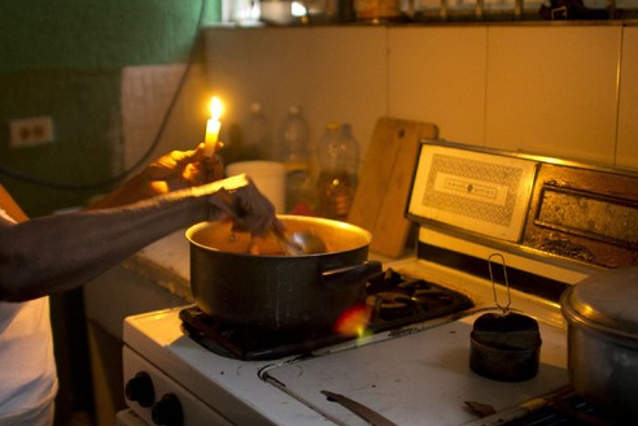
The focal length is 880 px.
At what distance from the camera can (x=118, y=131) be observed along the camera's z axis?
263 cm

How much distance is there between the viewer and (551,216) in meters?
1.55

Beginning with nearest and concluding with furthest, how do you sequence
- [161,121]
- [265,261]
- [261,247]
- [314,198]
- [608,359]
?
[608,359] < [265,261] < [261,247] < [314,198] < [161,121]

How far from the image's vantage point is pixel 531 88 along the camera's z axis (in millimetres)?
1744

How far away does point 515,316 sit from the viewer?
1.35m

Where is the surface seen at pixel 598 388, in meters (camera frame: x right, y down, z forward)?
(0.34, 0.21, 1.08)

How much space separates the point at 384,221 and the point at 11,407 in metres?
0.95

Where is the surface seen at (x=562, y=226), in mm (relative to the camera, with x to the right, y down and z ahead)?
(418, 24, 1529)

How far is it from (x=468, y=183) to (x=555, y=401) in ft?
2.10

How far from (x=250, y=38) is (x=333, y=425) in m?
1.65

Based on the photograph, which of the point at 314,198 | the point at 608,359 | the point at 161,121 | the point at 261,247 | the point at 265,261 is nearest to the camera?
the point at 608,359

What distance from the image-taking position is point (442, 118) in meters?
1.95

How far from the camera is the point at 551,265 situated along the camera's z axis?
156cm

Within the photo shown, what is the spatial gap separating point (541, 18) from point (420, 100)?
0.35 meters

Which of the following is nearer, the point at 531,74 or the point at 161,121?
the point at 531,74

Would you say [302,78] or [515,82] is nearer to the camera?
[515,82]

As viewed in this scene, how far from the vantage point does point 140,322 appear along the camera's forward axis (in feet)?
4.93

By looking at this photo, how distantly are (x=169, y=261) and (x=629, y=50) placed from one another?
1.02m

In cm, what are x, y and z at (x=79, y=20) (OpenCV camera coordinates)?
(-69, -55, 251)

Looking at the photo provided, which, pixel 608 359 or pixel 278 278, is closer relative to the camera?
pixel 608 359

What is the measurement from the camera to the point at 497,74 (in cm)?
181

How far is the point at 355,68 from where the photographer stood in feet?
7.13

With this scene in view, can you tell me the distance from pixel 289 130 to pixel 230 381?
1251mm
